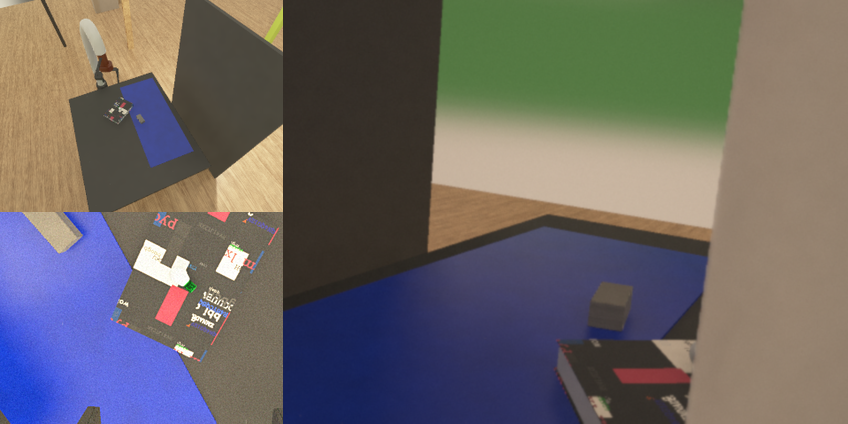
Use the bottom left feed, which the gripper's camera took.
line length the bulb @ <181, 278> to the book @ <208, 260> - 1.6 inches
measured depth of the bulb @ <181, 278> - 15.4 inches
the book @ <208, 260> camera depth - 15.7 inches
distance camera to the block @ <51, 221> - 16.3 inches
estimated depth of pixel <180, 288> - 16.4 inches
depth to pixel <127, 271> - 17.4 inches
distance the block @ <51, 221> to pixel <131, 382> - 9.3 inches
